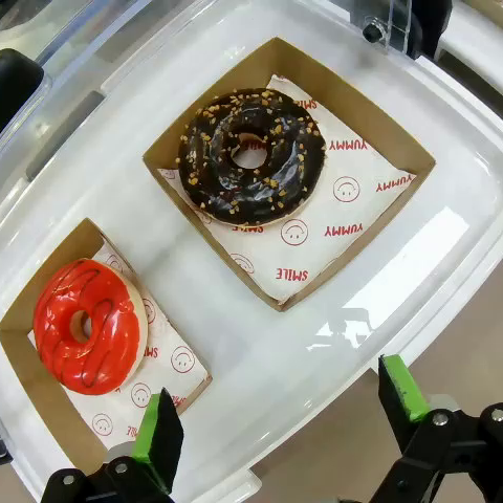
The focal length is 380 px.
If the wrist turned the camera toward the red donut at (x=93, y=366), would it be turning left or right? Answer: left
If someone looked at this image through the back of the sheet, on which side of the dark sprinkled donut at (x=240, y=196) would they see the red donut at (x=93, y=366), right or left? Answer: right
